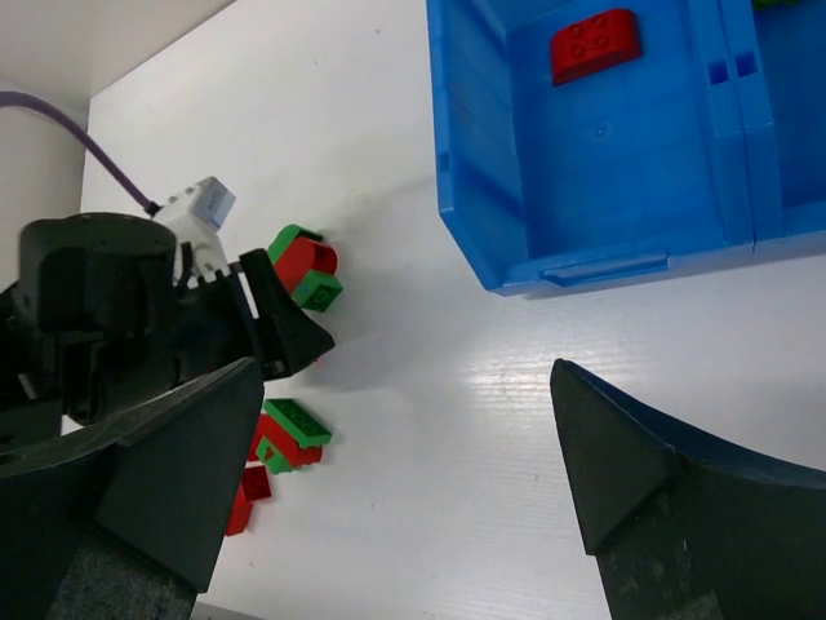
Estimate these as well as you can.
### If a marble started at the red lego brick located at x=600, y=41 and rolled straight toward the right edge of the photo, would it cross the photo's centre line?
No.

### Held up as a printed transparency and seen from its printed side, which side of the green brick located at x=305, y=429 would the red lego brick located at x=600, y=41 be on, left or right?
Right.

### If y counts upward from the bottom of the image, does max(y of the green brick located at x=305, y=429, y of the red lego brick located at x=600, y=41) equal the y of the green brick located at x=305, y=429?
No.

